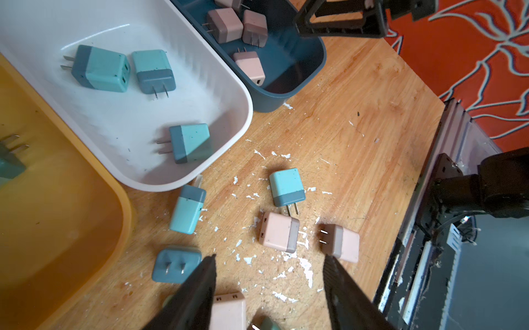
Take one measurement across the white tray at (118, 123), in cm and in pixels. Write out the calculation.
Physical span ≈ 17.0 cm
Opposite edges: (64, 120), (181, 14)
Span in the image = √((181 - 64)² + (120 - 14)²) = 158 px
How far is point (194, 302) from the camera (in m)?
0.070
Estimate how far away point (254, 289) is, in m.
0.232
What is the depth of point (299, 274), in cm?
25.5
